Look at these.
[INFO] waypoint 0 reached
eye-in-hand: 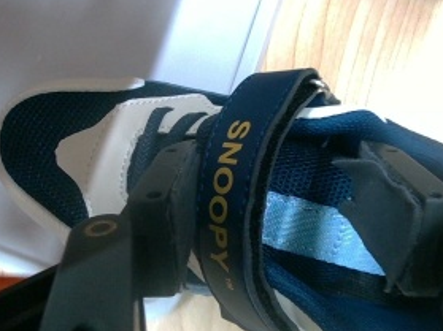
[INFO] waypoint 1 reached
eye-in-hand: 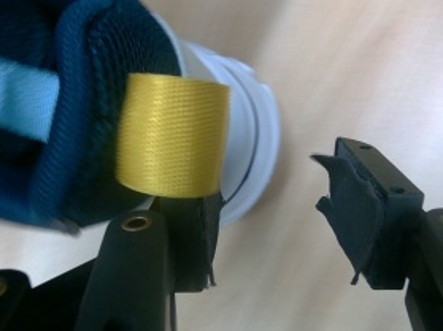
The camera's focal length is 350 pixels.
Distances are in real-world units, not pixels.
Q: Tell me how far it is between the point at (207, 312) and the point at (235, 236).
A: They're about 1.6 in apart.
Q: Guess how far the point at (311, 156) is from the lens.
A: Roughly 6.2 in.
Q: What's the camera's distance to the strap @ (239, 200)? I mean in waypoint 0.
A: 3.6 in from the camera.
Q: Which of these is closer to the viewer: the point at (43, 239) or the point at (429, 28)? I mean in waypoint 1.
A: It looks like the point at (429, 28) is nearer.
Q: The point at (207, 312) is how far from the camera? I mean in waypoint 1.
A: The camera is 6.6 in from the point at (207, 312).
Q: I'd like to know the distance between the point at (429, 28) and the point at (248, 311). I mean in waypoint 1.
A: Straight line: 6.1 in.
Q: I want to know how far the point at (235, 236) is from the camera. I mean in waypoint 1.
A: The point at (235, 236) sits about 6.5 in away.
